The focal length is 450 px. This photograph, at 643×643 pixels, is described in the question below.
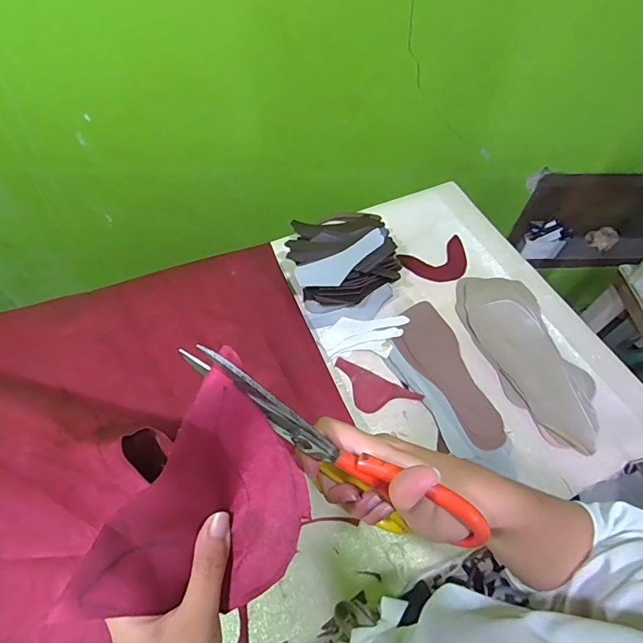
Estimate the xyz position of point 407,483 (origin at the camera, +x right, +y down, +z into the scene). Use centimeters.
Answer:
(4.3, 8.1, 22.6)

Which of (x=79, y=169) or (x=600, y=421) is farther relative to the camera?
(x=79, y=169)

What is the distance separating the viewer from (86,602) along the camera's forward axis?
229 millimetres

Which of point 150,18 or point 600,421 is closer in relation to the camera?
point 600,421

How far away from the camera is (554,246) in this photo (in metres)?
1.44

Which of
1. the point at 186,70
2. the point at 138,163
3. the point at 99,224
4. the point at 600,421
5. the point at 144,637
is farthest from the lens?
the point at 99,224

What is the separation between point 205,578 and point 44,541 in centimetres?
44.4

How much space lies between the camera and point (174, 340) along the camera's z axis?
729 millimetres

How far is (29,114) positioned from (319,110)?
62.6 cm

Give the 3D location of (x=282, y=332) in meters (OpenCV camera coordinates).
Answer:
(-0.062, 0.018, 0.725)

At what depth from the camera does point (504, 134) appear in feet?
3.59

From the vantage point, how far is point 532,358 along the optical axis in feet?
2.34

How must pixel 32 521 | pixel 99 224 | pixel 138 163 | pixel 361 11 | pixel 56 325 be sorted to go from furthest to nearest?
1. pixel 99 224
2. pixel 138 163
3. pixel 361 11
4. pixel 56 325
5. pixel 32 521

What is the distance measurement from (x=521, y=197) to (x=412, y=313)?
69.8 centimetres

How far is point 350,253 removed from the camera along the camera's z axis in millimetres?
717

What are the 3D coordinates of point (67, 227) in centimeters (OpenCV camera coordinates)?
(-71.7, -26.4, 127.8)

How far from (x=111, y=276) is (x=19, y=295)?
0.30 meters

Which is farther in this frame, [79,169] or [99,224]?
[99,224]

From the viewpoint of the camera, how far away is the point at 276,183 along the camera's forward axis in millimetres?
1146

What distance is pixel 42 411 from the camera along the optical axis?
51.6 cm

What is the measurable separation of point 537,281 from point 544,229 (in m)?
0.73

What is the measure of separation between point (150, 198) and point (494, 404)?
97.9 cm

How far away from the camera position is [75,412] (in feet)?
1.69
